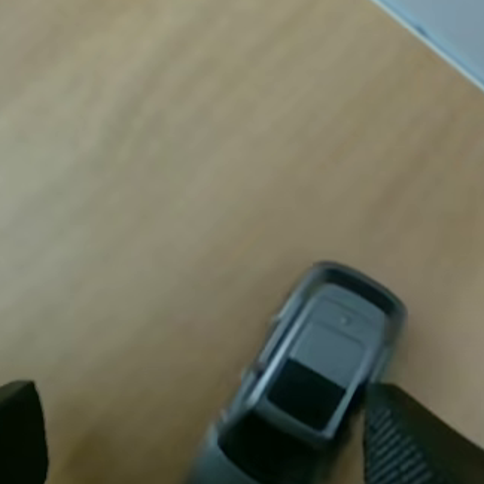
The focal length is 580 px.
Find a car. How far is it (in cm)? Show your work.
Position in the image: (262, 462)
Endpoints: (240, 388), (345, 442)
Span in the image = √((345 - 240)² + (442 - 388)²) = 118 px
Real span ≈ 2.4 cm
Distance = focal length · real span / span in the image = 580 · 2.4 / 118 = 11.8 cm
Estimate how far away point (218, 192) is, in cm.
14.7
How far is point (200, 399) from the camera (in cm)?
13.5
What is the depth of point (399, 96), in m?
0.16
